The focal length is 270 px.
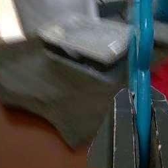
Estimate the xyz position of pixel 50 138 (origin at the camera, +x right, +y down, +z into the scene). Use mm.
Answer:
(-38, 63, 331)

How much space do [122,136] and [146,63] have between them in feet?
0.077

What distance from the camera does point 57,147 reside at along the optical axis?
0.318m

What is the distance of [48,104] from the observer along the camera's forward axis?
360mm

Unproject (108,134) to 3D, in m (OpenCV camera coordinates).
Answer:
(0.007, 0.014, 0.081)

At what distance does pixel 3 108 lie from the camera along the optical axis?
396 millimetres

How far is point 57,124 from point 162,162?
270 mm

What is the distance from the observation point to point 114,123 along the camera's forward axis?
0.274 ft

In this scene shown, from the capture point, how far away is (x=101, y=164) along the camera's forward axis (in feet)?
0.239

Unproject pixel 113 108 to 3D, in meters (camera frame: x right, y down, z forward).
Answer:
(0.010, 0.008, 0.090)

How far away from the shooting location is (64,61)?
0.438 m

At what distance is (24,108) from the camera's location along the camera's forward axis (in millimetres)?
367

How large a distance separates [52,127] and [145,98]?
0.274m

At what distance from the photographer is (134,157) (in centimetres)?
7.2

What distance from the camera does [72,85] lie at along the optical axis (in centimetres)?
38.8

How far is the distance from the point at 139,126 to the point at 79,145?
232 mm
